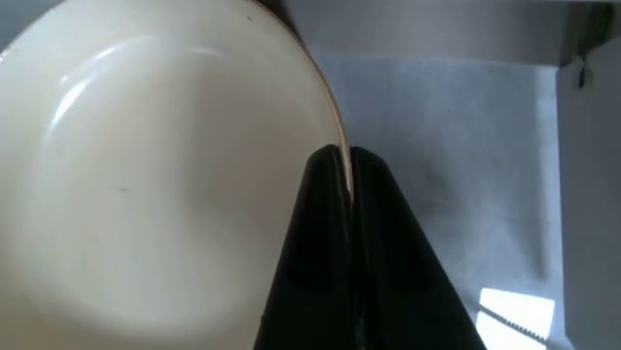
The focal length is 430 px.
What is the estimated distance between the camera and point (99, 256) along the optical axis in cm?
16.9

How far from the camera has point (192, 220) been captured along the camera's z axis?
0.169 meters

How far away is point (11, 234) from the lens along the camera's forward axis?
16.3 centimetres

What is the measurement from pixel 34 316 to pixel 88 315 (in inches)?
0.75

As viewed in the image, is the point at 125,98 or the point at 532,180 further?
the point at 532,180

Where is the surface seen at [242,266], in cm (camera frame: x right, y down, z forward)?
(-2.6, 3.5, 16.2)

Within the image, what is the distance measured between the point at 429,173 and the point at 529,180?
0.168m

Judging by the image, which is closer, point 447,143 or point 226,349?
point 226,349

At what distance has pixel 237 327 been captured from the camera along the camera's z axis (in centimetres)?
15.6

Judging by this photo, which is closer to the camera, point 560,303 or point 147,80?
point 147,80

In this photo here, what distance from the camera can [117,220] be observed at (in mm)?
171

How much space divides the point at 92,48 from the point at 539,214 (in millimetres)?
749

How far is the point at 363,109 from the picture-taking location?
2.632 ft

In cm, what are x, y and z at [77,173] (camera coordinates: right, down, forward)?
(-9.4, -0.1, 17.2)

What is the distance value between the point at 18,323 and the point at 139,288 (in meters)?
0.043

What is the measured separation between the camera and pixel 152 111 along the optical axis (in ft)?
0.562

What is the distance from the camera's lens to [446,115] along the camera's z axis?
75.9 centimetres

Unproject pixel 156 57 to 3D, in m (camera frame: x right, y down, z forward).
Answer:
(-0.061, -0.046, 0.167)

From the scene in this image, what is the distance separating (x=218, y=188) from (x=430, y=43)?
0.557m

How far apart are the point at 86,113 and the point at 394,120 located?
0.667 m

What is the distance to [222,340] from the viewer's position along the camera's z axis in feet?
0.509
